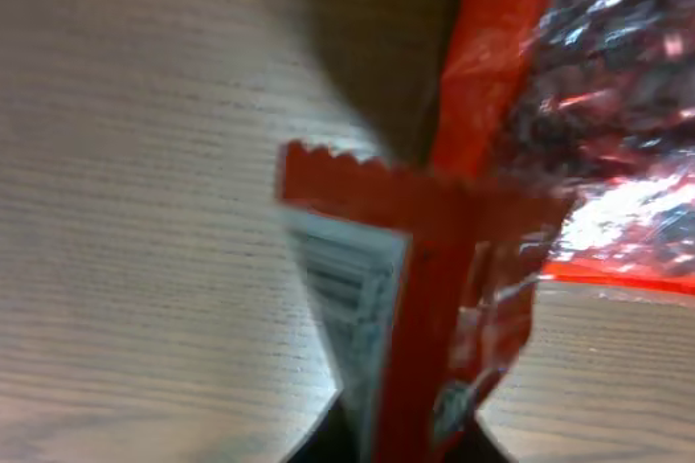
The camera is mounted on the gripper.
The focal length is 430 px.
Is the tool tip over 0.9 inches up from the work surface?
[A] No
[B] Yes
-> B
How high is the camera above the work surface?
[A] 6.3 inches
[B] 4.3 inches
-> B
